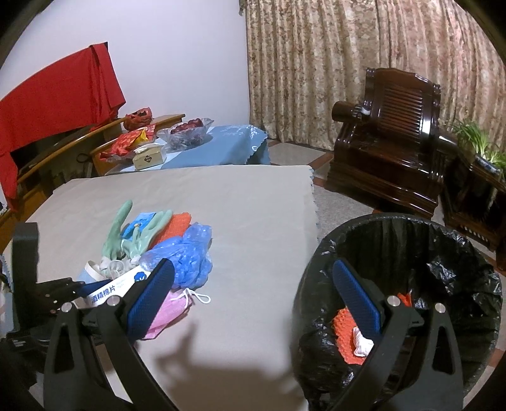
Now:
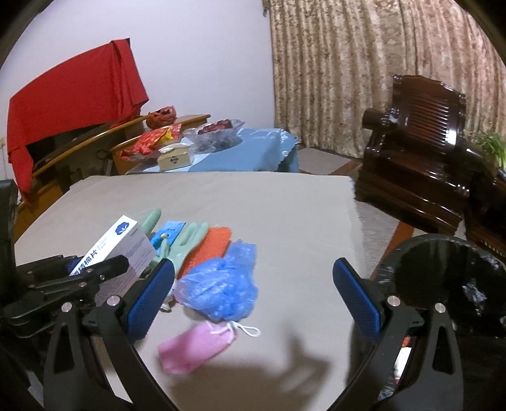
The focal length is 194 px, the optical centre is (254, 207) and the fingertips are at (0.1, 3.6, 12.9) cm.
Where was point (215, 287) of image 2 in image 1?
[172, 257]
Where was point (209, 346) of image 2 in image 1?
[168, 310]
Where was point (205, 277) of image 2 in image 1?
[164, 250]
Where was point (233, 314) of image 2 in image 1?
[187, 281]
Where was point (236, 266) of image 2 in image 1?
[192, 242]
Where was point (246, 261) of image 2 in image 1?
[202, 239]
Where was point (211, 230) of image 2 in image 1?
[175, 216]
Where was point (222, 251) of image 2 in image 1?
[182, 231]
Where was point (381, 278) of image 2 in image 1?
[323, 250]
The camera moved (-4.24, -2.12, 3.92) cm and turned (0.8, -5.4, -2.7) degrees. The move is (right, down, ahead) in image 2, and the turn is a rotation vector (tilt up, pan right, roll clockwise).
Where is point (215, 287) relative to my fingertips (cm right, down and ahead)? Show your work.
Same point in image 1: (172, 257)
Lens distortion: small
With the camera's turn undone = (172, 257) rotated by (-0.8, 5.4, 2.7) degrees = (190, 255)
Parallax in y = 255 − 287 = -32 px
Pixels from centre = 255 − 207 = 48 px
Depth = (focal length × move down − pixels from centre × move ahead) / parallax = (194 × (-2.12) − 48 × 3.92) / (-32) = (-411.28 − 188.16) / (-32) = -599.44 / (-32) = 18.7 cm
Right of the camera ≈ -4.0 cm
Down from the camera ≈ 8.3 cm
From the fingertips = (right, down, depth) − fingertips = (-4.0, 8.3, 18.7) − (0.1, 3.6, 12.9) = (-4.1, 4.7, 5.8) cm
Between the fingers? no
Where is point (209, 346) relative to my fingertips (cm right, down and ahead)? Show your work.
Same point in image 1: (168, 310)
Lens distortion: too large to triangulate
Depth ≈ 15.6 cm
Right of the camera ≈ -4.5 cm
Down from the camera ≈ 14.1 cm
From the fingertips = (right, down, depth) − fingertips = (-4.5, 14.1, 15.6) − (0.1, 3.6, 12.9) = (-4.6, 10.5, 2.7) cm
Between the fingers? no
